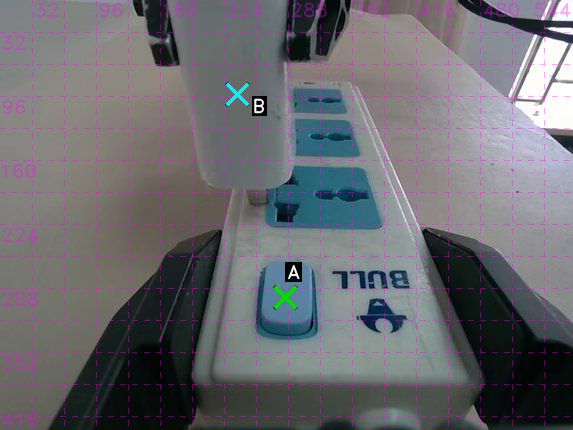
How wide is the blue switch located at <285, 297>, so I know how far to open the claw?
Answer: 13 millimeters
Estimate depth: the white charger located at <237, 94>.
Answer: 69 millimeters
